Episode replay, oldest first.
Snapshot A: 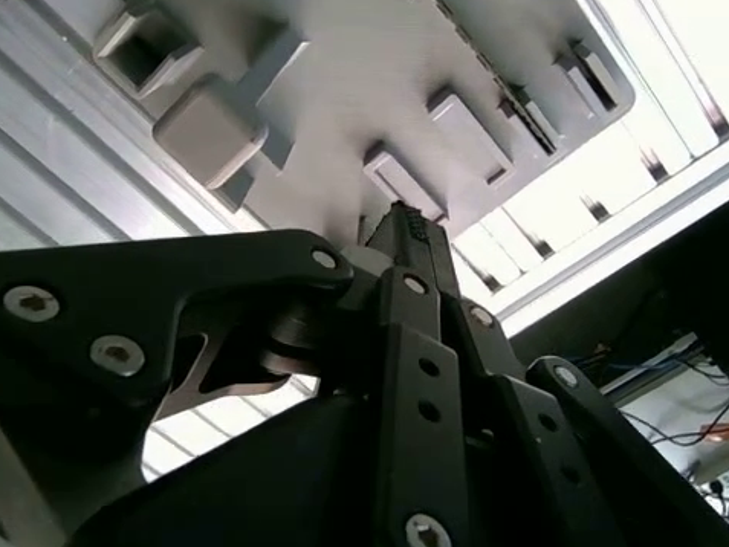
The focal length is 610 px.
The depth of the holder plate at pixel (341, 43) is 317 mm.
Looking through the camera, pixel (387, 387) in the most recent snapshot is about 87 mm away.
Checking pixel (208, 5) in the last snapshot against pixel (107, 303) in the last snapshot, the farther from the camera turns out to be pixel (208, 5) in the last snapshot.
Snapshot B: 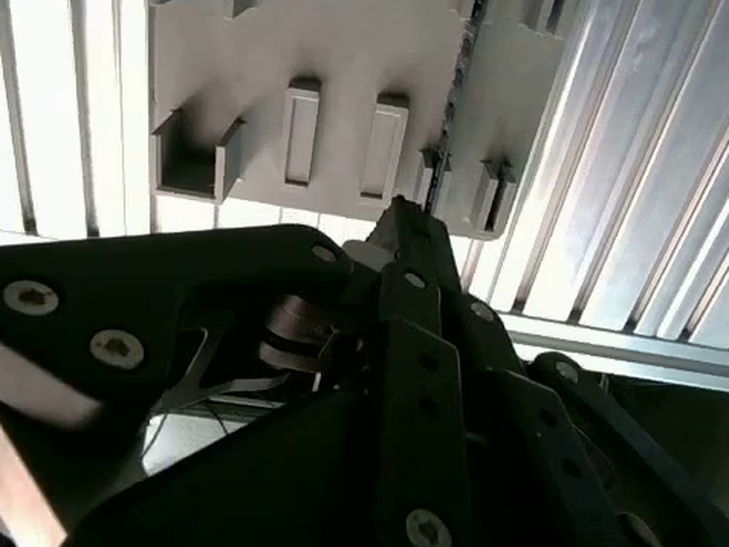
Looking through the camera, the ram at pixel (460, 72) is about 315 mm away.
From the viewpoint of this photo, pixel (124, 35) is 320 mm away.
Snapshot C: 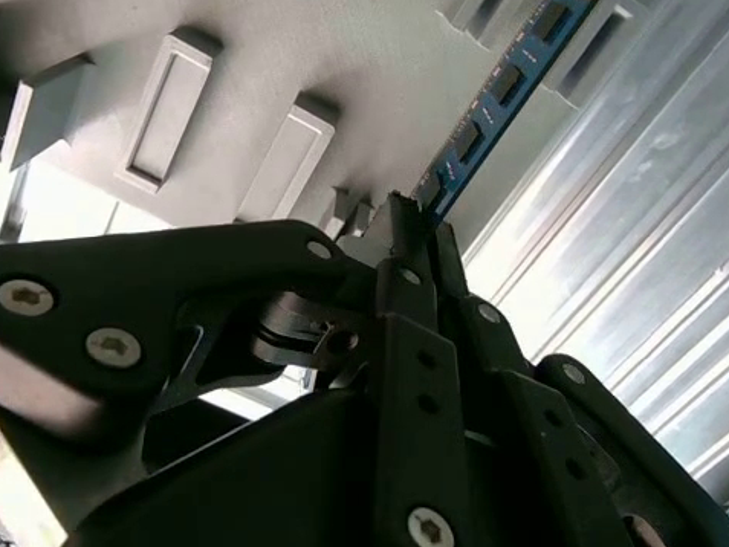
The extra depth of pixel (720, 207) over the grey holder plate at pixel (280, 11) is 39 mm.
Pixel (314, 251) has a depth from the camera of 117 mm.
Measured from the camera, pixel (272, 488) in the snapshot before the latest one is 71 mm away.
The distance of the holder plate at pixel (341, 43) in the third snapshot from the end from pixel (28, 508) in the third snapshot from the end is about 290 mm.
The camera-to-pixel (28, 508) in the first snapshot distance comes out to 68 mm.
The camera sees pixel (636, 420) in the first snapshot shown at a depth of 1377 mm.
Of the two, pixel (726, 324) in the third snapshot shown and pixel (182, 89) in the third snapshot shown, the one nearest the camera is pixel (182, 89) in the third snapshot shown.
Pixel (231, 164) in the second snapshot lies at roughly 324 mm from the camera.
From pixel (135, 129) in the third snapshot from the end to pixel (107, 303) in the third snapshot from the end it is 299 mm.
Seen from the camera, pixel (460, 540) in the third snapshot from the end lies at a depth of 67 mm.
